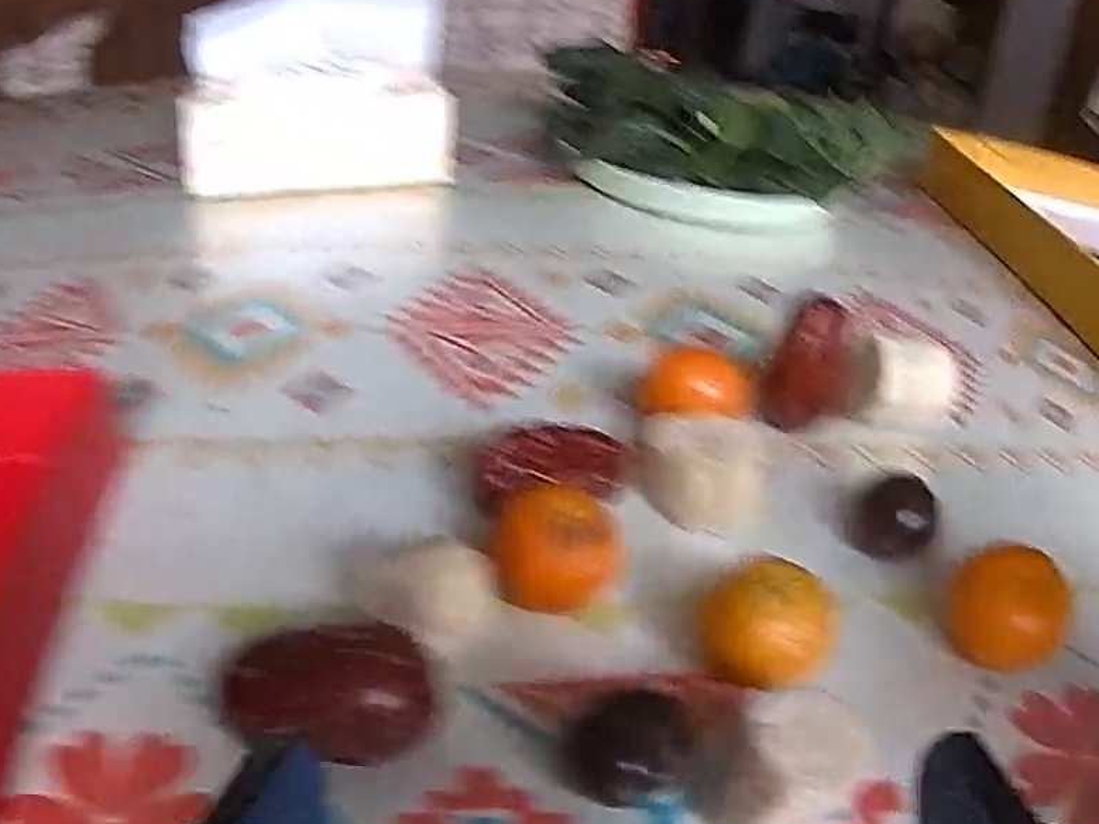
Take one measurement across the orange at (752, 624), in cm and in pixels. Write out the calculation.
True span: about 3.3 cm
Opposite edges: (700, 632), (836, 612)
Apparent span = sqrt((836 - 700)^2 + (632 - 612)^2) = 137 px
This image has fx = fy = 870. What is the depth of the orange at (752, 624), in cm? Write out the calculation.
Depth = focal length * true span / apparent span = 870 * 3.3 / 137 = 21.0 cm
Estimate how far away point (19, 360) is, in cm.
28.0
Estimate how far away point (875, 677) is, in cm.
22.2
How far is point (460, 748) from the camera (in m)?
0.19
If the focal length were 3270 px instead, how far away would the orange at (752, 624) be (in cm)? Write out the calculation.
Depth = focal length * true span / apparent span = 3270 * 3.3 / 137 = 78.8 cm
